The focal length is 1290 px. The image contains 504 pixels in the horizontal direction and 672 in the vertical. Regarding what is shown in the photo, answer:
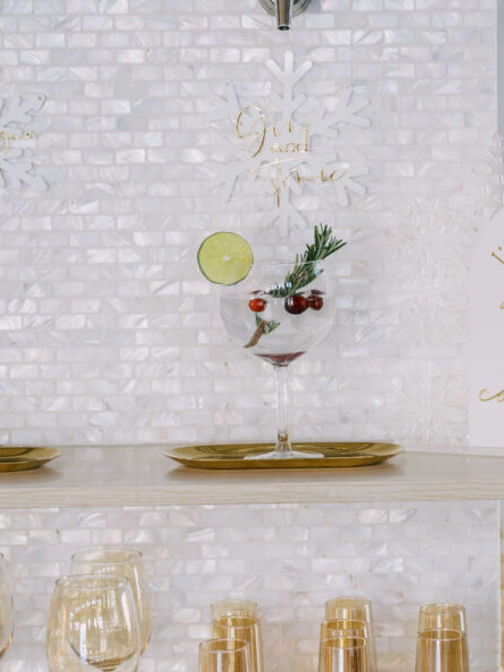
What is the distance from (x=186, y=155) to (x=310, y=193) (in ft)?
0.49

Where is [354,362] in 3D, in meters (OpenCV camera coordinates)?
(0.12, 0.03, 1.49)

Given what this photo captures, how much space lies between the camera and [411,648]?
4.96ft

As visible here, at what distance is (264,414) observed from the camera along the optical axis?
4.92 feet

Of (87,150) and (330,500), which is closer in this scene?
(330,500)

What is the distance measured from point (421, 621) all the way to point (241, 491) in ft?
0.88

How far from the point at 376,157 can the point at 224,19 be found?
0.23m

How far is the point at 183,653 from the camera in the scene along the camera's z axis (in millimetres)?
1532

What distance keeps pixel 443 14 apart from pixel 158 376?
20.9 inches

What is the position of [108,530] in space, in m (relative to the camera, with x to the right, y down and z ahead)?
(-0.17, 0.23, 1.53)

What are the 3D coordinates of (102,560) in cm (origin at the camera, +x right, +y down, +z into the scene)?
(-17, 25, 148)

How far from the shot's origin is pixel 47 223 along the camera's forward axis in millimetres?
1505

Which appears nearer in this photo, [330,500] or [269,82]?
[330,500]

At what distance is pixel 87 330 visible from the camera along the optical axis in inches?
59.3

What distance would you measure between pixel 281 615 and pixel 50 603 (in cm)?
29

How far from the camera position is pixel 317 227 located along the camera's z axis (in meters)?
1.46

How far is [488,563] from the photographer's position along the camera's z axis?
59.3 inches

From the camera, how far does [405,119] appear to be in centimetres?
147

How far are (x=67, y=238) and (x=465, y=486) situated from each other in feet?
1.83

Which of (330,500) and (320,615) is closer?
(330,500)

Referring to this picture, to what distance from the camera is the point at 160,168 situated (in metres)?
1.49
